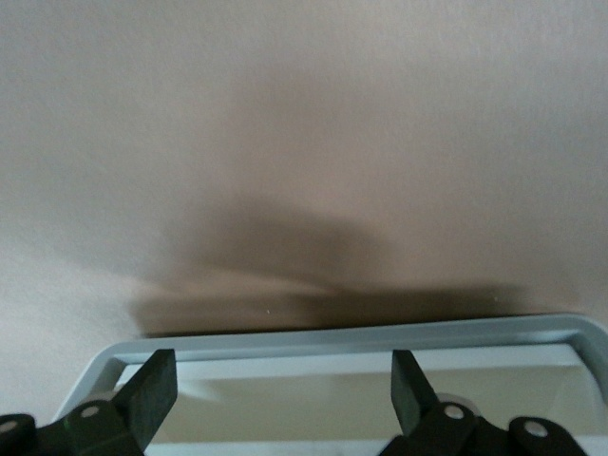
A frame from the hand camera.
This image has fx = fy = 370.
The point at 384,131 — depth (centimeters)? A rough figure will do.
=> ~15 centimeters.
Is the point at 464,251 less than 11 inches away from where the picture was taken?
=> Yes.
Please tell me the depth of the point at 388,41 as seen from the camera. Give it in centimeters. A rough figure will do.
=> ~13 centimeters.
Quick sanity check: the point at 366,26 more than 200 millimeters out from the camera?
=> No.
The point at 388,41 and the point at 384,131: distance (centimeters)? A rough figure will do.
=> ~3 centimeters.
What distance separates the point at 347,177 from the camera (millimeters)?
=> ~160 millimeters.
